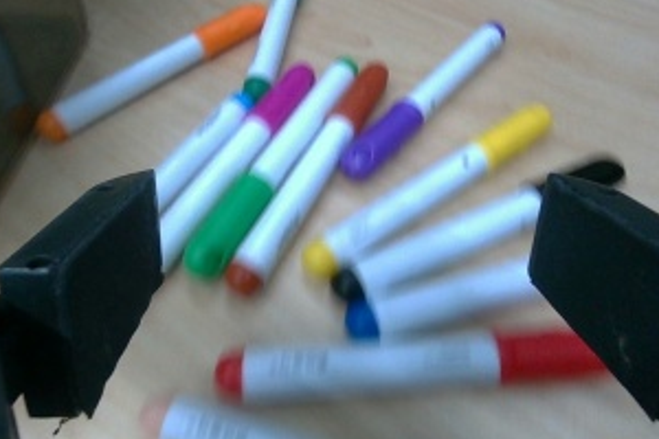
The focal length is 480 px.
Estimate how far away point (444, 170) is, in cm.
19.9
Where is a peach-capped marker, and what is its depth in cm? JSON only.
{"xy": [218, 34], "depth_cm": 25.8}
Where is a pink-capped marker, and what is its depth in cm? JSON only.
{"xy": [269, 117], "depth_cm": 21.7}
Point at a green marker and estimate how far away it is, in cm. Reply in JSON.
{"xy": [225, 227], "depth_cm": 18.1}
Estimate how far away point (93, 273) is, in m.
0.068
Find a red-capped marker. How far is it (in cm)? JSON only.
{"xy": [271, 374], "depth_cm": 15.0}
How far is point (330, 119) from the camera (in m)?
0.216
